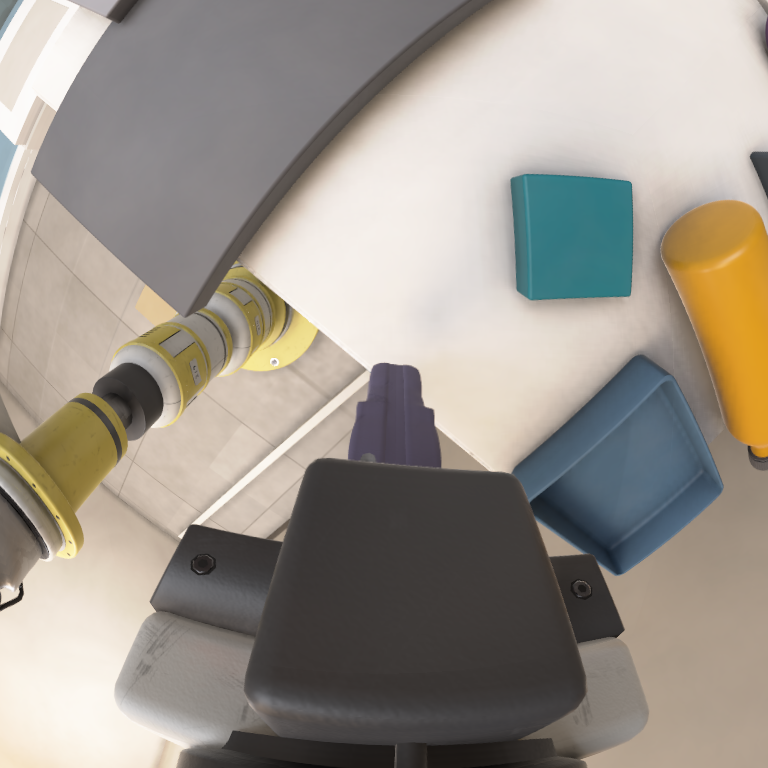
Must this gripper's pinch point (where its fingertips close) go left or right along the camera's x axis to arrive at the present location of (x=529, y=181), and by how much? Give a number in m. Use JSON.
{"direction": "right", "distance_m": 0.059}

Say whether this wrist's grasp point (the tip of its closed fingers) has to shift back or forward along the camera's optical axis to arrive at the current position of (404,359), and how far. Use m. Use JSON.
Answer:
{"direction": "forward", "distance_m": 0.032}

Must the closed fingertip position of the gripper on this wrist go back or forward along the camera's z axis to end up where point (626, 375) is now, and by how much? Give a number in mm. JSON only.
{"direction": "forward", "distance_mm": 19}

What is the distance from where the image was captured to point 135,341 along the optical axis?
1.628 feet

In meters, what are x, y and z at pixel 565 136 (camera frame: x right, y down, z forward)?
(0.092, -0.126, 0.142)

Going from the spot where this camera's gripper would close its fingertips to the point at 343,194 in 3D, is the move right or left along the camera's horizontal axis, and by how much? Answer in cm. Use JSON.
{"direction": "left", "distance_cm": 2.5}

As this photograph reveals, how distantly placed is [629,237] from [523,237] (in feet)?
0.19

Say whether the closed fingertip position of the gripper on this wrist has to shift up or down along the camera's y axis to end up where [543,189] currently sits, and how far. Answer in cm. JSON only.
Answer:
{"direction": "up", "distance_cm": 8.5}

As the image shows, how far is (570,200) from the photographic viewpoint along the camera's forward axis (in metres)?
0.14

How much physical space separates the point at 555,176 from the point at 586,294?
59mm

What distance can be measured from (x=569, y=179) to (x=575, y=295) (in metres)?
0.06

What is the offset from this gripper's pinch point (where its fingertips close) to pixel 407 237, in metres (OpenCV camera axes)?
(0.007, -0.071, 0.003)

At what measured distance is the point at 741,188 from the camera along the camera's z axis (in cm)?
13.5

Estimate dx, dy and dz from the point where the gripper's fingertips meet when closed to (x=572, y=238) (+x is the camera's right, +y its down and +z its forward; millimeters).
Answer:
(83, -66, -22)

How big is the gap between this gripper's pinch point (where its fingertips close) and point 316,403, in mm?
1050

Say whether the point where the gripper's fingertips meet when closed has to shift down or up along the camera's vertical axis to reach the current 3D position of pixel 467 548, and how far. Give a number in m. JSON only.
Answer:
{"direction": "down", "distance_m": 0.020}

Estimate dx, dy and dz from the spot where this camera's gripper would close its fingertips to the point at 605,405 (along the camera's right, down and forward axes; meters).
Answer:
(0.126, 0.014, 0.022)

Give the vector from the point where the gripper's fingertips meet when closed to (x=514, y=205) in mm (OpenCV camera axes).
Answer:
(58, -85, -12)

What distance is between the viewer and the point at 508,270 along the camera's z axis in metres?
0.18

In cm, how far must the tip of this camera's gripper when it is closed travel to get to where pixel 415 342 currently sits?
3.6
